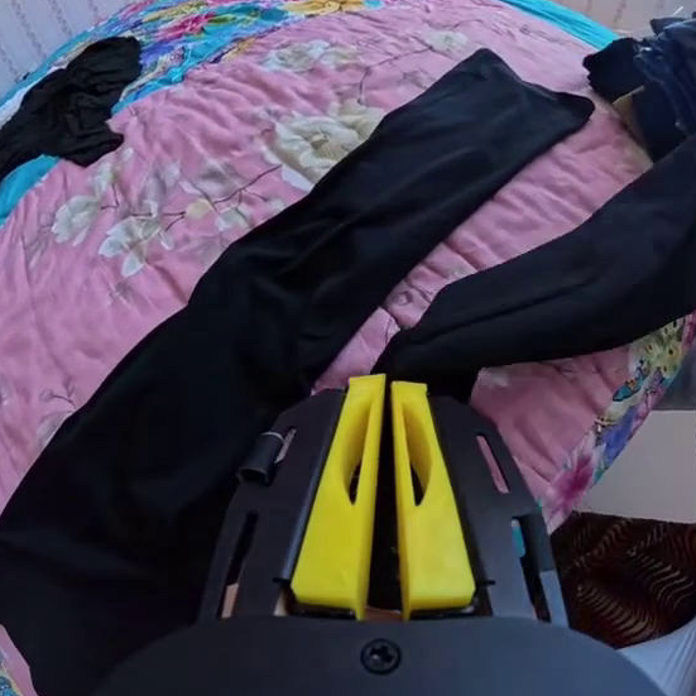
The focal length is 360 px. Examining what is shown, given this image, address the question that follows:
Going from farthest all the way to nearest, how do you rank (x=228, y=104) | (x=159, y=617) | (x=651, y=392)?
(x=228, y=104)
(x=651, y=392)
(x=159, y=617)

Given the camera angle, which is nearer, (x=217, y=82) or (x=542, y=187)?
(x=542, y=187)

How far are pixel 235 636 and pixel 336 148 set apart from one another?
505 mm

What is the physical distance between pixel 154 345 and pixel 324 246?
20.0cm

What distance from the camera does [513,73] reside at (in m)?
0.467

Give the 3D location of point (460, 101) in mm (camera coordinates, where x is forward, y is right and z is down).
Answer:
(448, 156, -375)

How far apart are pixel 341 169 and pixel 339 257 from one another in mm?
126

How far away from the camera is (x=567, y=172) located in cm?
39.4

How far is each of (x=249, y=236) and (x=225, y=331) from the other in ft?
0.382

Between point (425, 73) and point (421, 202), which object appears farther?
point (425, 73)

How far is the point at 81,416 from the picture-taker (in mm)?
316

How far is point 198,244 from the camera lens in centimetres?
40.0

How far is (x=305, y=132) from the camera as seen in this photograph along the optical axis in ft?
1.497

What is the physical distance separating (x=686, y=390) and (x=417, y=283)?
44.2 cm

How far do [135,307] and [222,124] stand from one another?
1.008 feet

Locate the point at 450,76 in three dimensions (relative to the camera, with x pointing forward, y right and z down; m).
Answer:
(0.475, 0.152, -0.452)

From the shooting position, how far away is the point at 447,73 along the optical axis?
1.575ft

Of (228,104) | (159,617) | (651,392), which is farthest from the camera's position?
(228,104)

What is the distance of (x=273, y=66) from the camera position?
519 millimetres

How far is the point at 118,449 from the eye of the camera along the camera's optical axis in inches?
11.59

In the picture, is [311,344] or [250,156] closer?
[311,344]

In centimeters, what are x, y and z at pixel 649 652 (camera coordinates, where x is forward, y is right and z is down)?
(20.0, 32.0, 33.1)

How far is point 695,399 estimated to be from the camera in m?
0.348
